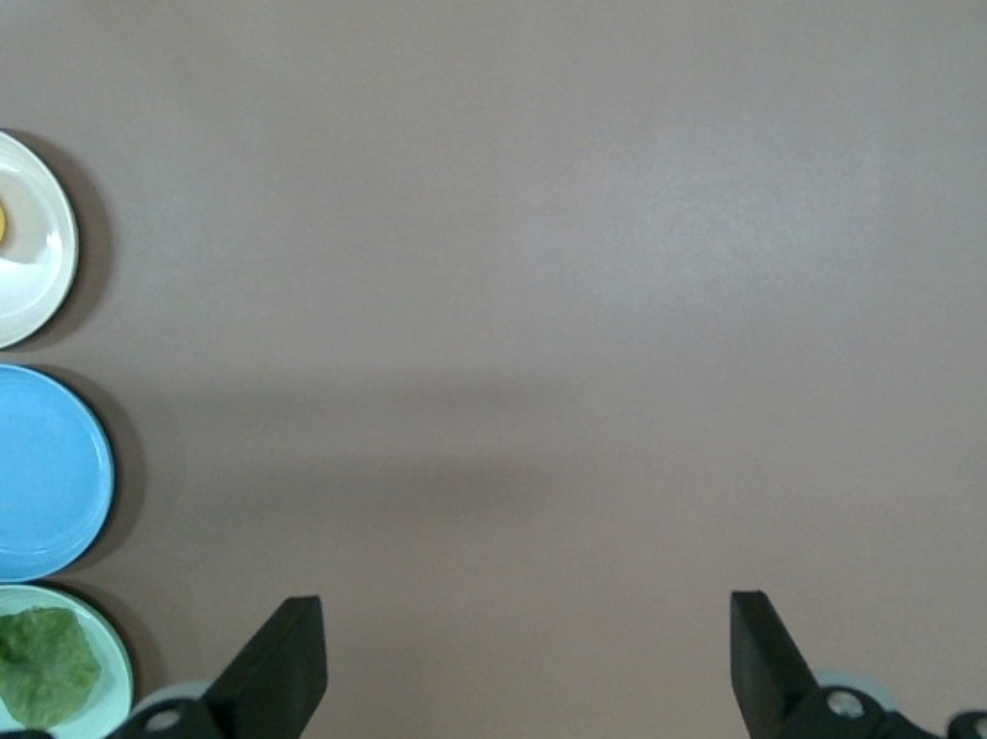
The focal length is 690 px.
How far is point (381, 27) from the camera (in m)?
0.593
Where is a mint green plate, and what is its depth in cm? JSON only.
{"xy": [104, 709], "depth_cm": 64.1}
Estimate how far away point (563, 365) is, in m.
0.614
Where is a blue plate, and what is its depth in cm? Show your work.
Location: (58, 468)
Edge pixels: (57, 381), (57, 570)
Size in the image = 570 − 381 = 189 px
True size ≈ 17.2 cm
Depth = focal length × true size ÷ size in the image = 690 × 17.2 ÷ 189 = 62.8 cm
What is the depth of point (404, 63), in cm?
59.5
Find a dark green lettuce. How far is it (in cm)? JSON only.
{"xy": [49, 668], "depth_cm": 63.6}
